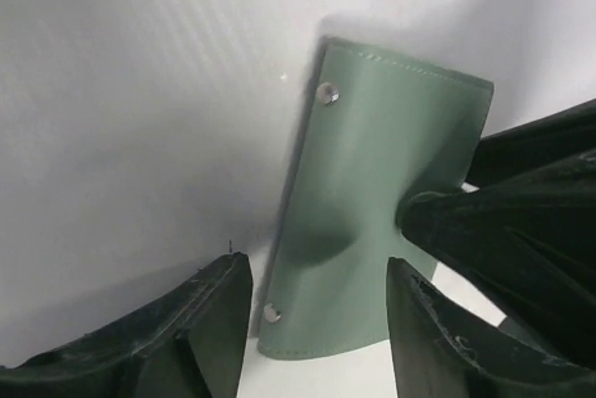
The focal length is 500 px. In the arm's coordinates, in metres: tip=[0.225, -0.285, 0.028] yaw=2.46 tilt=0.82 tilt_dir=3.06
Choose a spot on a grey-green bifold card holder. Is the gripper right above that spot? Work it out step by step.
Grey-green bifold card holder: pixel (395, 120)
Where the gripper would land: (292, 247)
Offset right in the image ≈ 0.037 m
Offset up in the image ≈ 0.035 m
Image right, in the arm's axes = (cos(yaw), sin(yaw)) = (cos(2.46), sin(2.46)) = (-0.777, 0.630)
Image up, in the arm's axes = (-sin(yaw), cos(yaw)) = (-0.630, -0.777)
Move = offset right × image right + offset up × image up = 0.037 × (-0.777, 0.630) + 0.035 × (-0.630, -0.777) = (-0.051, -0.004) m
New position = tip + move = (0.225, -0.285) + (-0.051, -0.004) = (0.174, -0.289) m
Distance to move = √((-0.051)² + (-0.004)²) = 0.051 m
Lined up (within 0.02 m)? 0.051 ≥ 0.02, so no
